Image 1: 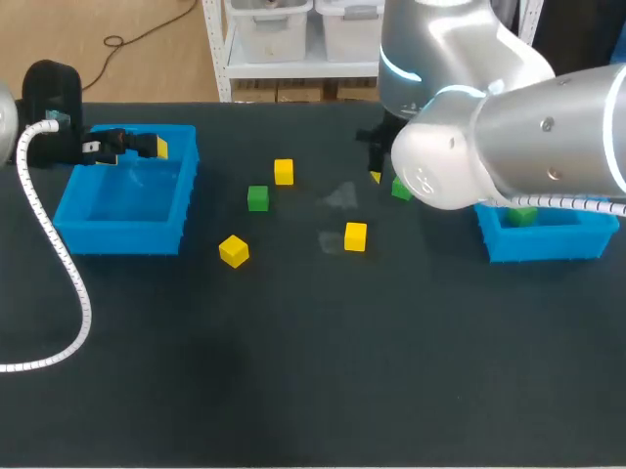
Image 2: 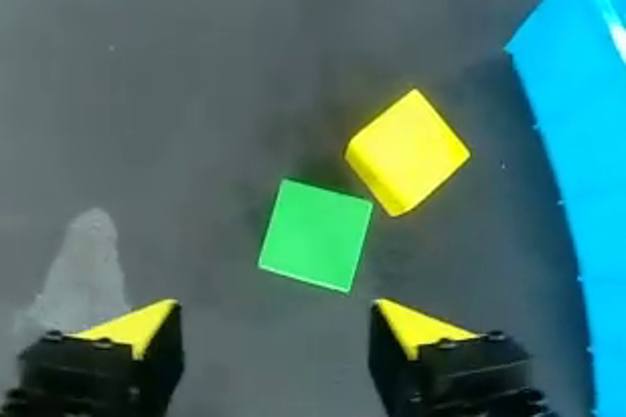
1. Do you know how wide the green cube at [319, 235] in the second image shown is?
29 mm
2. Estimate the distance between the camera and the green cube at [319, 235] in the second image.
It's roughly 127 mm from the lens.
